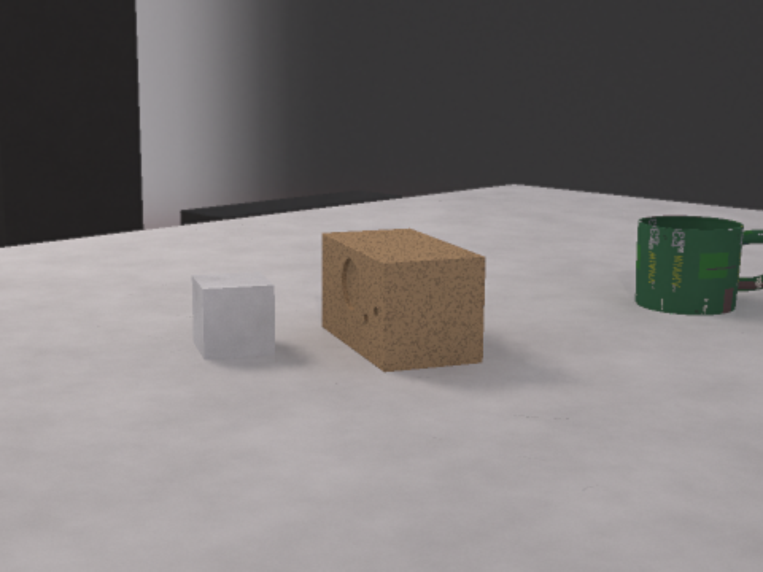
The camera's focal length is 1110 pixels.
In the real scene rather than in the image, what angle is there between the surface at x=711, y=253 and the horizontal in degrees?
89°.
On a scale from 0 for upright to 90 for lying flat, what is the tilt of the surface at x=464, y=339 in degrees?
0°.
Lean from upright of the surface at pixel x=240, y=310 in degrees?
0°.
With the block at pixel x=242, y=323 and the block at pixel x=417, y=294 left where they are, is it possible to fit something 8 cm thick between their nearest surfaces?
Nope.
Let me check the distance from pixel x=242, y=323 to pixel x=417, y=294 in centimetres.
10 cm.
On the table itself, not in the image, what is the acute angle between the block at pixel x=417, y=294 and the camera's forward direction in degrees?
21°.
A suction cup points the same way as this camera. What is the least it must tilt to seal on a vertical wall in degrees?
12°.
